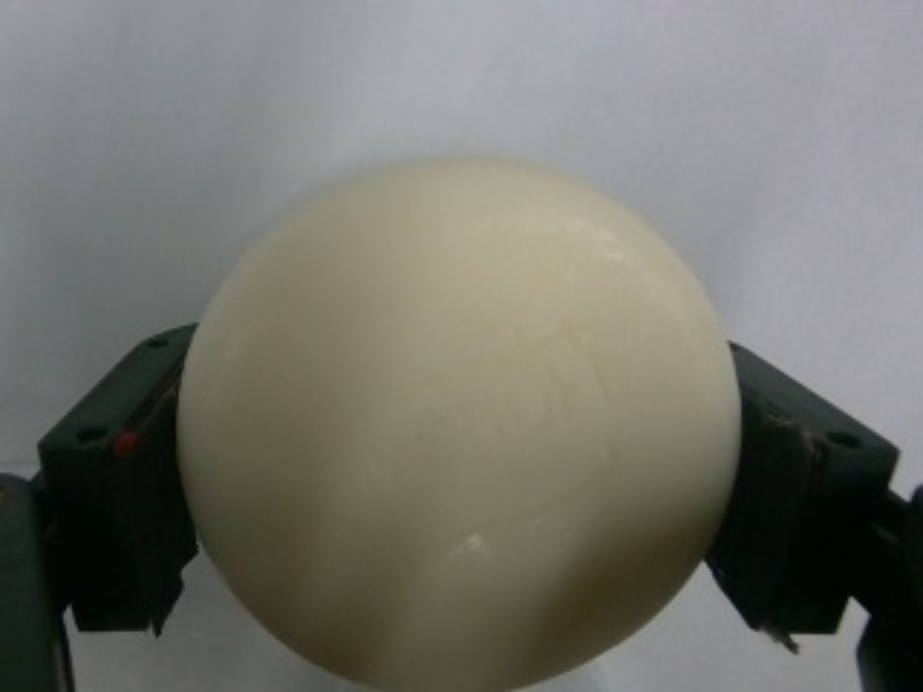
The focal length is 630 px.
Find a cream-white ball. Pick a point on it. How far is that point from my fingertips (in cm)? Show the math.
Where the fingertips would meet: pixel (428, 387), depth ≈ 11.4 cm
Cream-white ball: pixel (462, 399), depth ≈ 6.7 cm
Ahead = object depth - fingertip depth = 6.7 - 11.4 = -4.7 cm
Right of the fingertips ≈ 0.0 cm
Down from the fingertips ≈ -0.2 cm
Total distance = √(ahead² + right² + down²) = √((-4.7)² + 0.0² + (-0.2)²) = 4.7 cm
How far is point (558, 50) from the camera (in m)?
0.096
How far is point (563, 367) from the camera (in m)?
0.067
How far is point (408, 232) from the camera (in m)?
0.067
